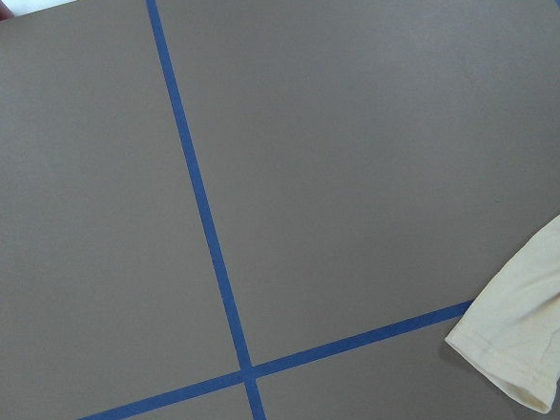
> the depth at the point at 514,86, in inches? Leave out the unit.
17.1
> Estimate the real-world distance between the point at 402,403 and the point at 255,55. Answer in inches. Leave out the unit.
13.7
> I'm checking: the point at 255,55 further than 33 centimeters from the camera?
Yes.
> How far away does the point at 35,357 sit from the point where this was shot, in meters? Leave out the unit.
0.378
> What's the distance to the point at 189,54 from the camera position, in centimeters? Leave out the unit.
44.3
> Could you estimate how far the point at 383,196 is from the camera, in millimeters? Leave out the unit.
410
